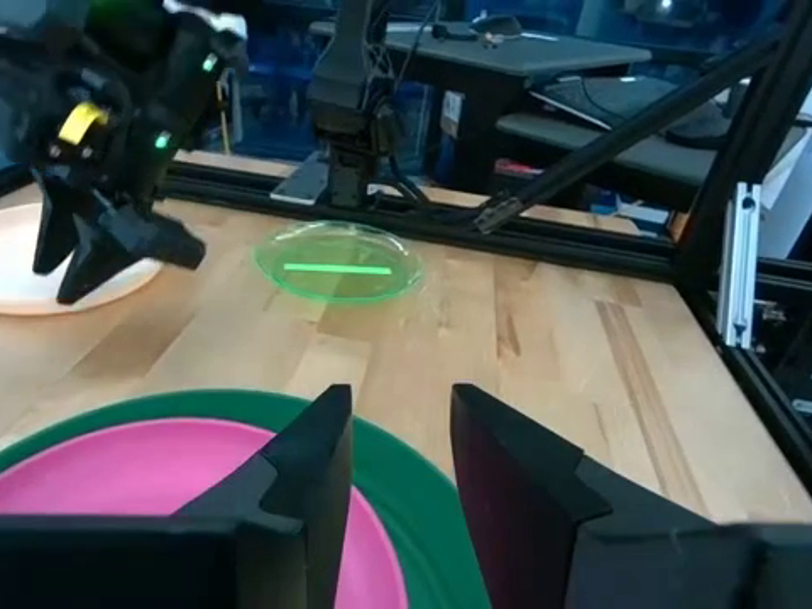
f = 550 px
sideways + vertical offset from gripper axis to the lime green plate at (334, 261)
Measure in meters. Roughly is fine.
The alignment correction needed for the lime green plate at (334, 261) in the gripper's frame is 0.03 m to the left and 0.08 m down.

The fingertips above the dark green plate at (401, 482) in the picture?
Yes.

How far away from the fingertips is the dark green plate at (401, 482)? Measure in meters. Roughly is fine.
Close to 0.17 m.

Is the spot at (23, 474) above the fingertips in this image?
No.

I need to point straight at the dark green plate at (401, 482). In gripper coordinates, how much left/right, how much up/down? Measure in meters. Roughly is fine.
You'd move 0.02 m to the right and 0.11 m down.

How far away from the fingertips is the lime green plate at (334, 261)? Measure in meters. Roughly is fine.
Close to 0.42 m.

